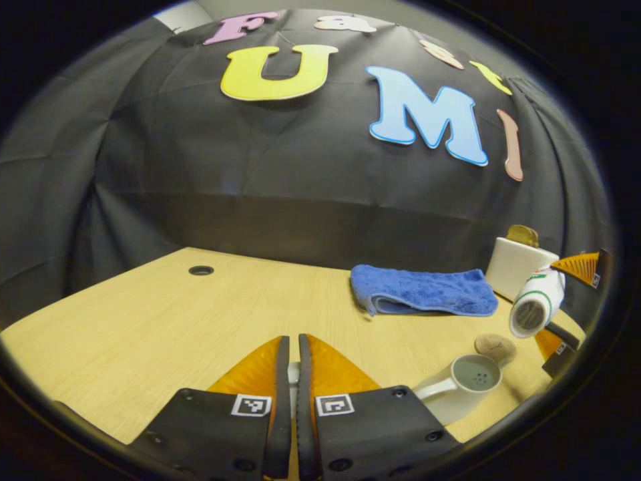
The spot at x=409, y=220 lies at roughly 59.2 centimetres from the camera.
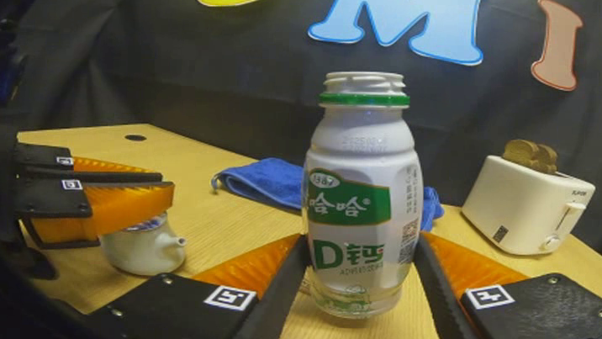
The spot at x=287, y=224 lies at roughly 32.3 centimetres from the camera.
